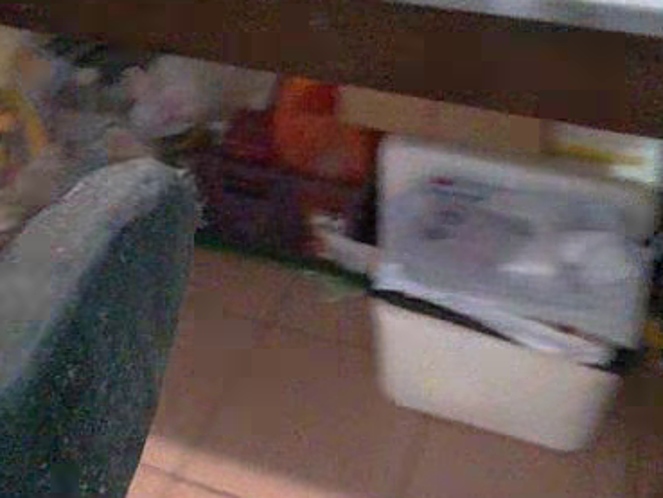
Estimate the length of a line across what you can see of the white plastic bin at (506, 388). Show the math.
Real size: about 29.6 cm
Opposite edges: (375, 347), (600, 418)
Size in pixels = sqrt((600 - 375)^2 + (418 - 347)^2) = 236 px
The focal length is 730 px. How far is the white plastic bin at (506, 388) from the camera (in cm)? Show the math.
Depth = focal length * real size / size in pixels = 730 * 29.6 / 236 = 91.6 cm
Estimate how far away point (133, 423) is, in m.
0.08
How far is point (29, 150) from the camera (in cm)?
110.0
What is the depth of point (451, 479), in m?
0.93
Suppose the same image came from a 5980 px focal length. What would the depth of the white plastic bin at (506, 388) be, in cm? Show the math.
Depth = focal length * real size / size in pixels = 5980 * 29.6 / 236 = 750.0 cm
